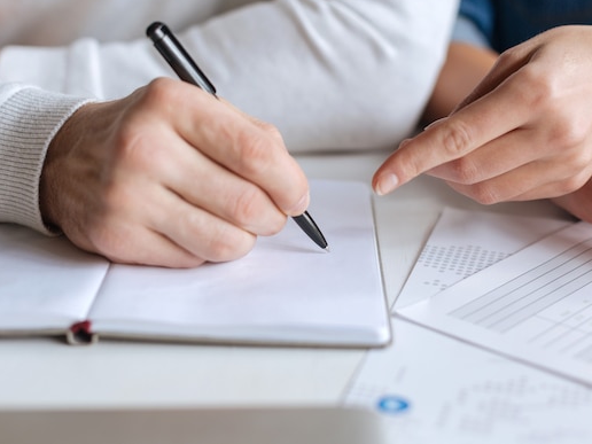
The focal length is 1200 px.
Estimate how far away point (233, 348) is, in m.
0.491
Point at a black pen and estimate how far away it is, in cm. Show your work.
Pixel: (205, 84)
Endpoints: (153, 24), (327, 249)
Span in pixels = sqrt((327 - 153)^2 + (249 - 24)^2) = 284 px
Physical span ≈ 13.0 cm
Depth = focal length * physical span / span in pixels = 1200 * 13.0 / 284 = 54.9 cm
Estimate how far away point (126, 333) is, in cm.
49.0
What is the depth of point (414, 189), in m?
0.672
